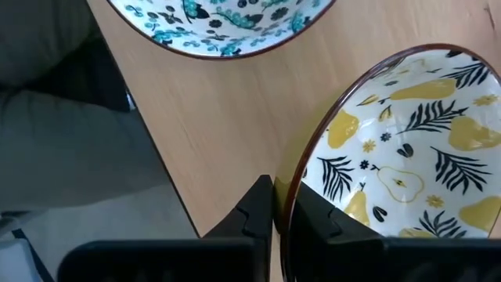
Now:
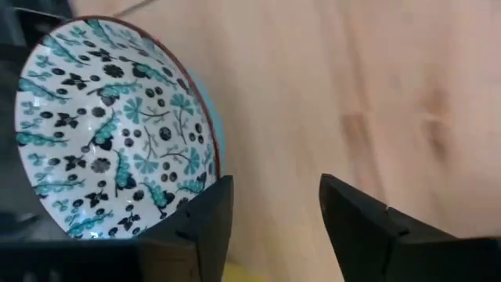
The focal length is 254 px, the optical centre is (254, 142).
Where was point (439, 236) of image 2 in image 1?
on the gripper
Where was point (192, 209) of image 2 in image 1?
on the gripper
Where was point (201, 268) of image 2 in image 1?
on the gripper
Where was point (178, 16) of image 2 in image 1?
out of view
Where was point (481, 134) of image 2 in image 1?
out of view
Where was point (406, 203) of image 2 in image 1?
[458, 21]
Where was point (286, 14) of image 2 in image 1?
out of view
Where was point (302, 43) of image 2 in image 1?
out of view
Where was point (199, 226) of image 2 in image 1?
on the gripper
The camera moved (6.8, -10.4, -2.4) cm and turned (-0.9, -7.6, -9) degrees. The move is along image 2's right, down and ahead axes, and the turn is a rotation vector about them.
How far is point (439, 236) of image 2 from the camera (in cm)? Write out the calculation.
Match in image 1: it moves with the camera, so can't triangulate
Estimated depth: about 5.8 cm
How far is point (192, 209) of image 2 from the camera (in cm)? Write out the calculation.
Match in image 1: it moves with the camera, so can't triangulate
Estimated depth: about 7.2 cm
